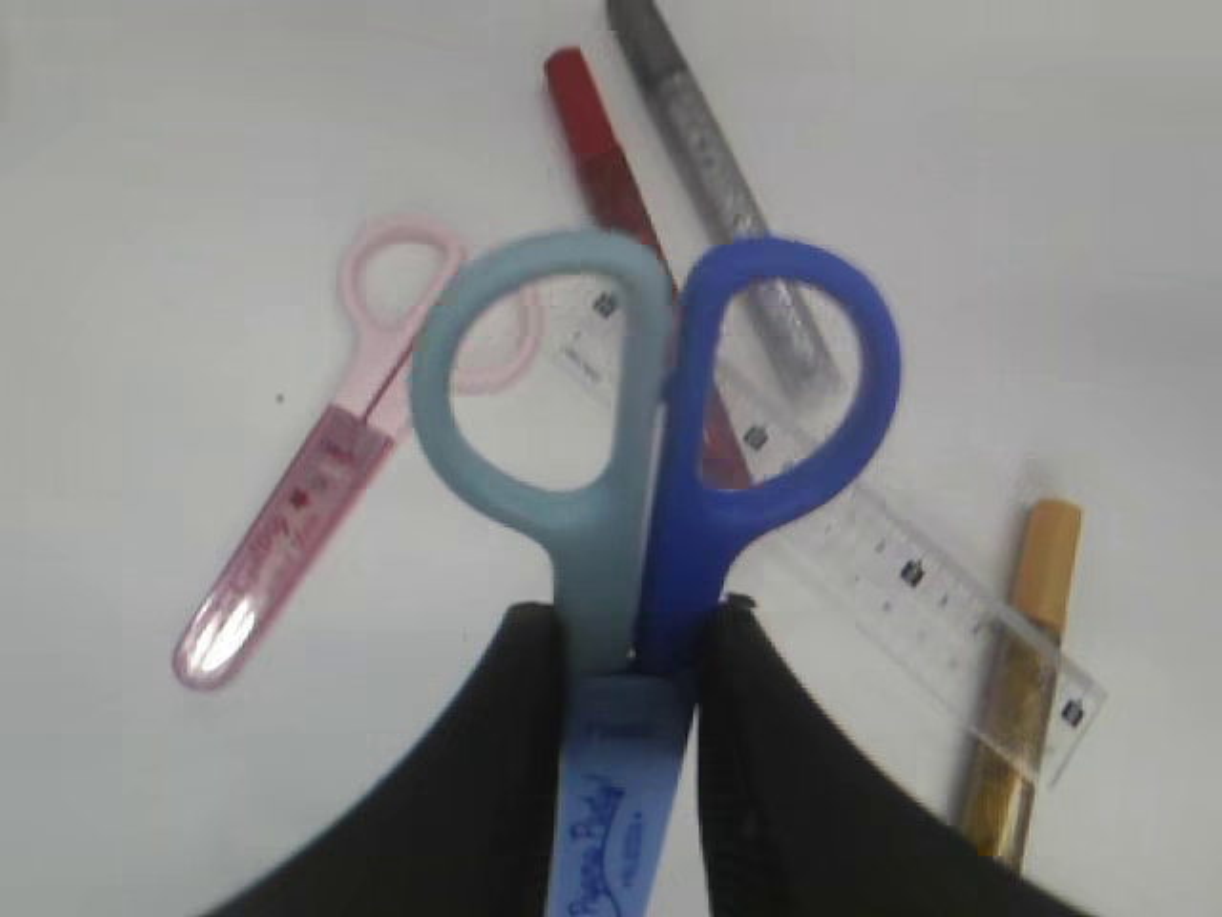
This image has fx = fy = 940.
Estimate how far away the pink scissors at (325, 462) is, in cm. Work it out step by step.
True size ≈ 12.0 cm
Edges: (235, 672), (430, 220)
Size in pixels = √((430 - 235)² + (672 - 220)²) = 492 px
Depth = focal length · true size / size in pixels = 940 · 12.0 / 492 = 22.9 cm
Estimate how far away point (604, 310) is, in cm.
24.8
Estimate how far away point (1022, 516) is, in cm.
25.0
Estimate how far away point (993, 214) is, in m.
0.27
